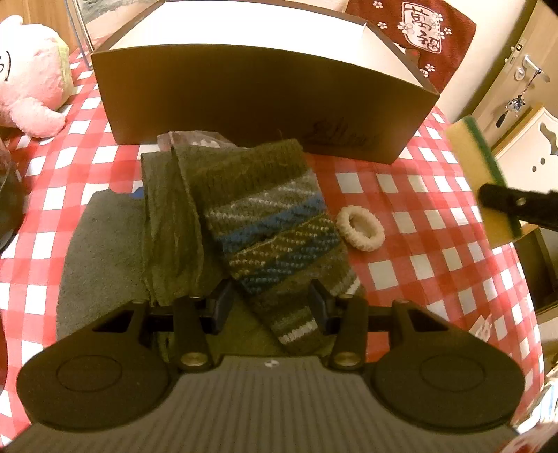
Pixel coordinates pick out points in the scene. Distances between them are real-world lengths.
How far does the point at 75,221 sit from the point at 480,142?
366 mm

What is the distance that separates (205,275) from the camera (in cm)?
16.1

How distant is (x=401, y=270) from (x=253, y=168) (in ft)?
0.575

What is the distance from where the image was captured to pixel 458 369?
4.6 cm

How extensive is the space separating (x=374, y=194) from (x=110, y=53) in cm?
30.2

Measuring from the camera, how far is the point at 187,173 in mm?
155

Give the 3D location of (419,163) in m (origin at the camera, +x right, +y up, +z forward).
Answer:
(0.211, 0.083, 0.320)

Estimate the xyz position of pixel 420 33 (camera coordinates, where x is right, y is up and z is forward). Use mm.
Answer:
(258, 325, 304)

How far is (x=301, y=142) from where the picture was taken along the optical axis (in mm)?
271

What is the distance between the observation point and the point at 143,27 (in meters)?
0.234

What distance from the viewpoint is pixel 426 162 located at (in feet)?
1.066

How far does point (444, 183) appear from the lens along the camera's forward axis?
0.312 meters

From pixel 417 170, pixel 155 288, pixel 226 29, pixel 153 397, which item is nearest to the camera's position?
pixel 153 397

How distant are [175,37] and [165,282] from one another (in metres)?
0.407

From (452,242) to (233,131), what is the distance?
0.933ft

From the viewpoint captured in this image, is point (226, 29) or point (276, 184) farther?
point (226, 29)

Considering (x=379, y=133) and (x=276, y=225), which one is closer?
(x=276, y=225)

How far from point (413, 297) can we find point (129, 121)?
13.08 inches

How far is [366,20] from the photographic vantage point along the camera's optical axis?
31.7 centimetres

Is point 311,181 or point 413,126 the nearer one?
point 311,181

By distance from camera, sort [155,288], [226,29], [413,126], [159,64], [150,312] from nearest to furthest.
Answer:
[150,312] → [155,288] → [159,64] → [413,126] → [226,29]

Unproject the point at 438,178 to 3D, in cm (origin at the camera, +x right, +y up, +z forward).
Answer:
(24.0, 6.1, 31.3)

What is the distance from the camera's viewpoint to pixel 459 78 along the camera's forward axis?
2.058 feet
